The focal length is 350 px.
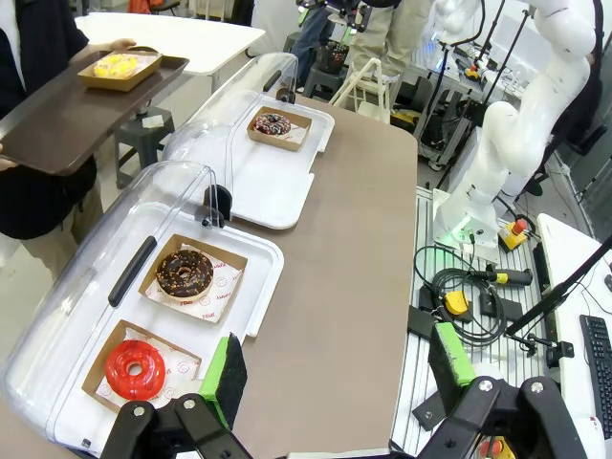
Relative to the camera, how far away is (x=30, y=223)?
65.7 cm

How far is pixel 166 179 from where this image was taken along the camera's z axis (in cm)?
45.8

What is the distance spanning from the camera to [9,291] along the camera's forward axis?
1266mm

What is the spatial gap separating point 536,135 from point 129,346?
898mm

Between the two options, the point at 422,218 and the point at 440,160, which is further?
the point at 440,160

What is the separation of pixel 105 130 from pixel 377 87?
1410mm

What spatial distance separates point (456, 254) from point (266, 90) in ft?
2.217

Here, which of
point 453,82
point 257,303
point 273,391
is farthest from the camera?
point 453,82

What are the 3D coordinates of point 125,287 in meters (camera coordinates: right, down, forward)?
(-0.189, 0.056, 0.329)

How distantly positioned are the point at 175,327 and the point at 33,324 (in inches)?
9.26

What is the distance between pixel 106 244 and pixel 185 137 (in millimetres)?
262

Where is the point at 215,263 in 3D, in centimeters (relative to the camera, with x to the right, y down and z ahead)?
(-15.5, 5.1, 58.5)

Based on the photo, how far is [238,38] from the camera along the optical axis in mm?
1327

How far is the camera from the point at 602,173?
7.488 ft

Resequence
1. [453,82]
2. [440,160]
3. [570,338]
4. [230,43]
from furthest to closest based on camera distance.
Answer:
[440,160], [453,82], [230,43], [570,338]

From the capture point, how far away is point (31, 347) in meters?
0.277

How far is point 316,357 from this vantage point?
528 mm

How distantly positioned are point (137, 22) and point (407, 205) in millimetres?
1585

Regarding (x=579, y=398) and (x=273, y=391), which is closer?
(x=273, y=391)

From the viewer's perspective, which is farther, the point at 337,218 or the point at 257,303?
the point at 337,218

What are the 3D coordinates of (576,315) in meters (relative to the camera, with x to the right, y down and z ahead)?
(0.794, 0.238, 0.776)

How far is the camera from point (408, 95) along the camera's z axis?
8.546 ft

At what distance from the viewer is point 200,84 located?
2552 mm
